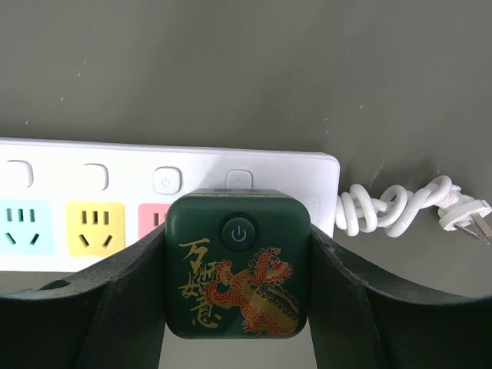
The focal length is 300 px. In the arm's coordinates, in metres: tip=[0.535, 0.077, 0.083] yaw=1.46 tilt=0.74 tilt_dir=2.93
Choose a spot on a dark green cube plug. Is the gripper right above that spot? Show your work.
Dark green cube plug: pixel (238, 242)
Spot straight below the gripper: (238, 227)
Offset right in the picture ≈ -0.003 m
Offset up in the picture ≈ 0.005 m, ignoring height (the point only appears below the landing spot because of the viewpoint)
Picture right, in the arm's axes = (cos(yaw), sin(yaw)) = (cos(1.46), sin(1.46)) = (0.111, 0.994)
Picture up, in the arm's axes = (-sin(yaw), cos(yaw)) = (-0.994, 0.111)
Move = offset right × picture right + offset up × picture up = -0.003 × (0.111, 0.994) + 0.005 × (-0.994, 0.111) = (-0.005, -0.002) m
Goal = tip + move = (0.535, 0.077) + (-0.005, -0.002) = (0.530, 0.075) m
Distance to move = √((-0.005)² + (-0.002)²) = 0.005 m
Lined up (within 0.02 m)? 0.005 < 0.02, so yes
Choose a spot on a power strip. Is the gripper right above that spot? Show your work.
Power strip: pixel (78, 201)
Spot straight below the gripper: (238, 227)
Offset right in the picture ≈ -0.088 m
Offset up in the picture ≈ 0.008 m
Picture right, in the arm's axes = (cos(yaw), sin(yaw)) = (cos(1.46), sin(1.46)) = (0.111, 0.994)
Picture up, in the arm's axes = (-sin(yaw), cos(yaw)) = (-0.994, 0.111)
Move = offset right × picture right + offset up × picture up = -0.088 × (0.111, 0.994) + 0.008 × (-0.994, 0.111) = (-0.018, -0.087) m
Goal = tip + move = (0.535, 0.077) + (-0.018, -0.087) = (0.517, -0.010) m
Distance to move = √((-0.018)² + (-0.087)²) = 0.089 m
Lined up (within 0.02 m)? 0.089 ≥ 0.02, so no
